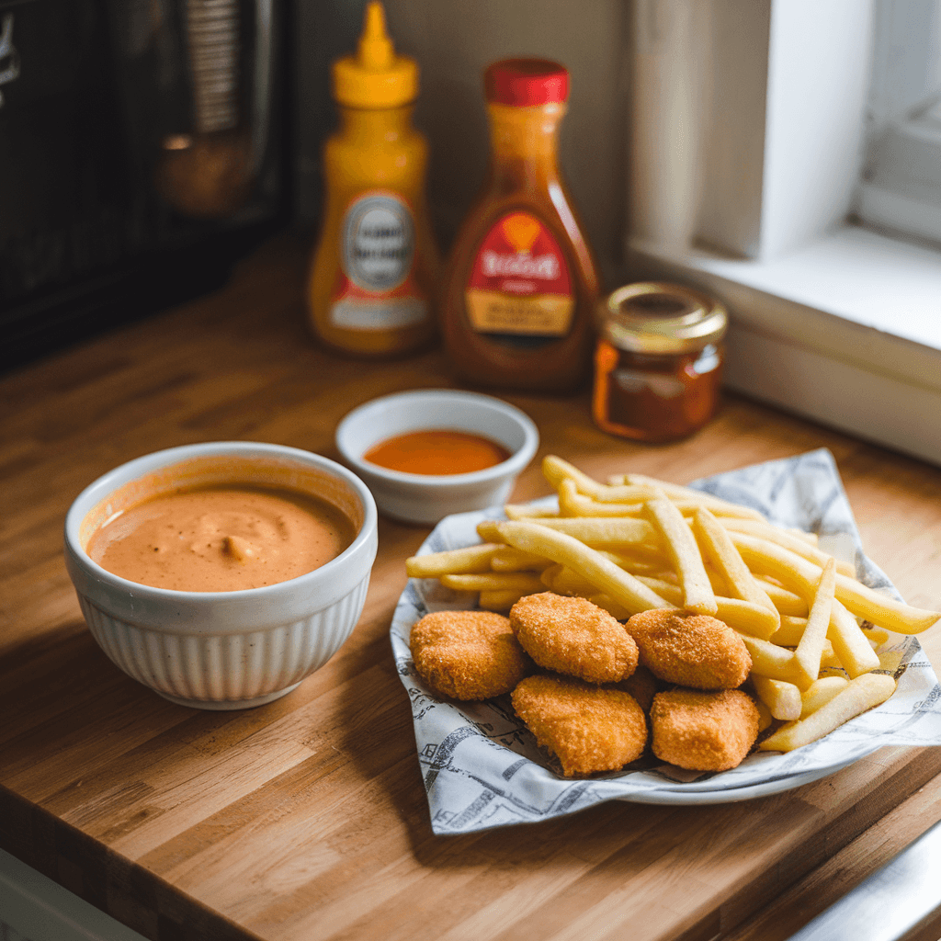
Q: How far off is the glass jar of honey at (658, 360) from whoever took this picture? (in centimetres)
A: 87.8 cm, roughly.
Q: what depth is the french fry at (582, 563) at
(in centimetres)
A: About 71.4 cm.
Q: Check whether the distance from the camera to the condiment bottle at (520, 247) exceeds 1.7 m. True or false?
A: False
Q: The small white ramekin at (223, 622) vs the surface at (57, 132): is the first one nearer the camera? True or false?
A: True
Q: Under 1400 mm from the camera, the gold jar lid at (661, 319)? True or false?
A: True
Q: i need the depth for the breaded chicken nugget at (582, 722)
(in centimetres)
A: Close to 66.5 cm.
